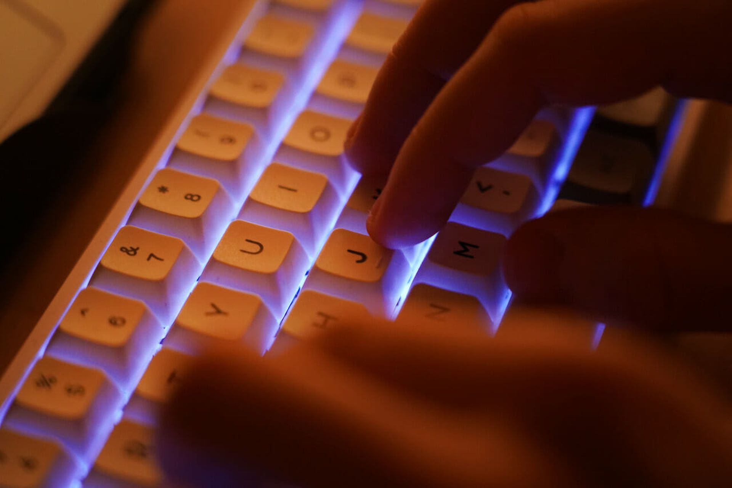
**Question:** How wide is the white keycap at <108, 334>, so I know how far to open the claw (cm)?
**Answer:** about 1.7 cm

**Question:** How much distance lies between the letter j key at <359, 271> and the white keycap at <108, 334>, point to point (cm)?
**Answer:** about 4.5 cm

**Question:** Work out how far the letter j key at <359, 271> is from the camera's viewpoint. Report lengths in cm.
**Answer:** about 17.4 cm

